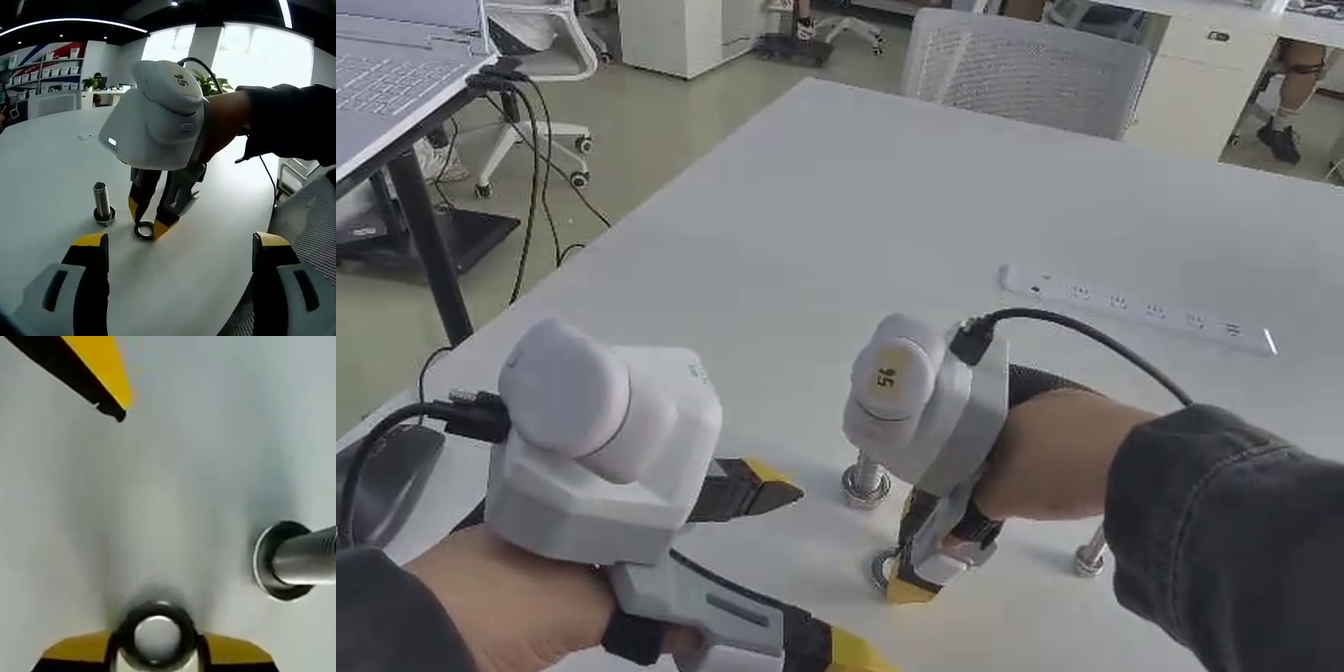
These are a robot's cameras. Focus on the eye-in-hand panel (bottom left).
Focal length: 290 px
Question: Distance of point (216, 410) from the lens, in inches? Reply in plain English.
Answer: From the lens, point (216, 410) is about 5.8 inches away.

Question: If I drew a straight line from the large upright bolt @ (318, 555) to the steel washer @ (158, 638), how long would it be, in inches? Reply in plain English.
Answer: Between the large upright bolt @ (318, 555) and the steel washer @ (158, 638), the distance is 3.0 inches.

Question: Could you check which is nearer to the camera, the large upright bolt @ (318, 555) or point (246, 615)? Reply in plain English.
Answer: When the large upright bolt @ (318, 555) and point (246, 615) are compared by distance to the camera, the closer is the large upright bolt @ (318, 555).

